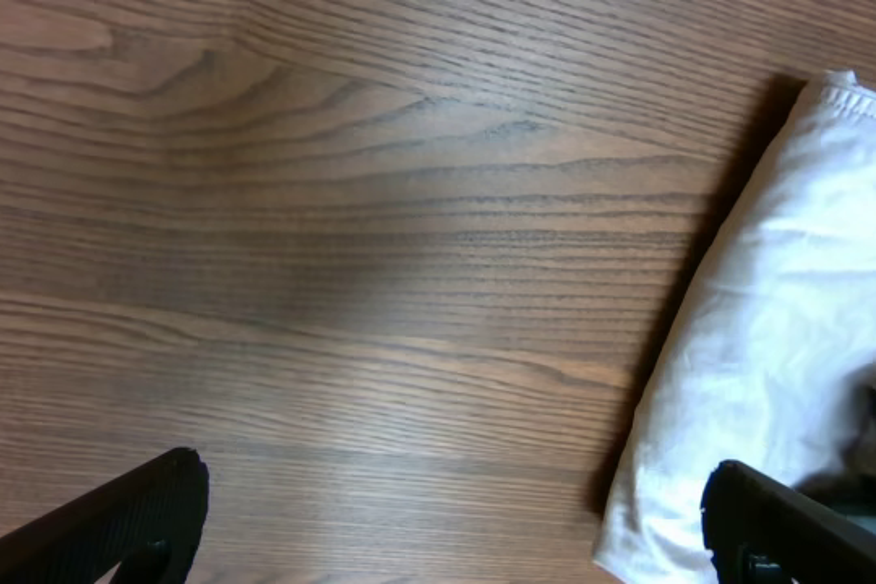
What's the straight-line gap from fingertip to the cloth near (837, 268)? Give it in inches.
roughly 10.3 inches
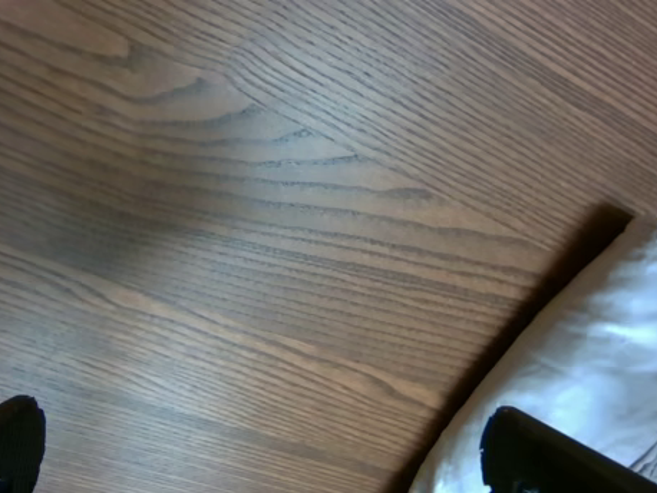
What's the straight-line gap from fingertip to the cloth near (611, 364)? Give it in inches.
roughly 12.2 inches
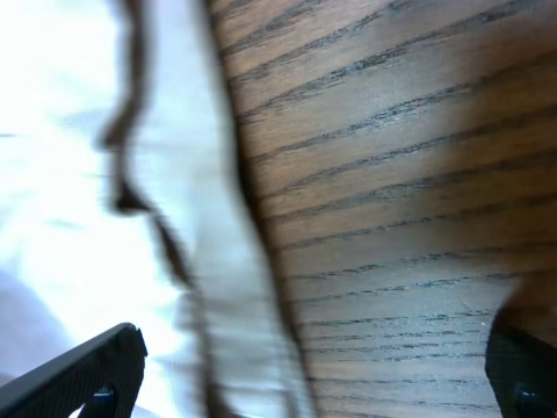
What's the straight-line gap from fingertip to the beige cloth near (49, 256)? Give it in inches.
roughly 4.9 inches
